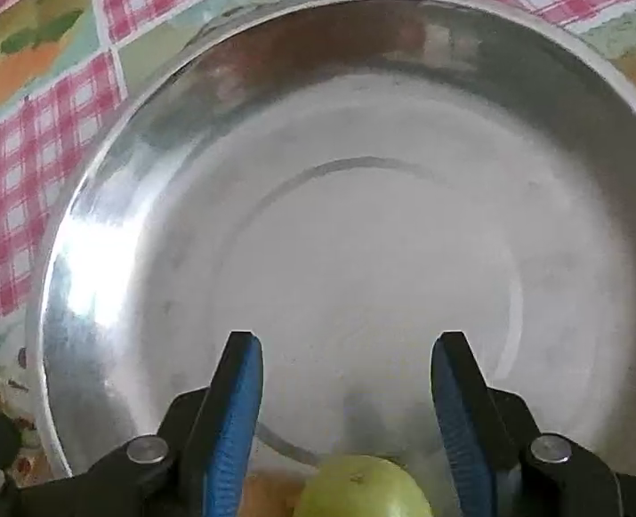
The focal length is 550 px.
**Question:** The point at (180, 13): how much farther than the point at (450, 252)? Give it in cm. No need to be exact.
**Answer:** 8

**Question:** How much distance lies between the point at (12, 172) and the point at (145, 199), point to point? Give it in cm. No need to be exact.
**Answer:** 11

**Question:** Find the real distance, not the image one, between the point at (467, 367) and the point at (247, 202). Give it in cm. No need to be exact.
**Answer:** 13

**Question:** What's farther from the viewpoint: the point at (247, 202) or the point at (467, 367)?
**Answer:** point at (247, 202)

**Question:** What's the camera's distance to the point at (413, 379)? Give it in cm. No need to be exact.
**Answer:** 17

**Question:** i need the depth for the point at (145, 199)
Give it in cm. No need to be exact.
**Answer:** 21

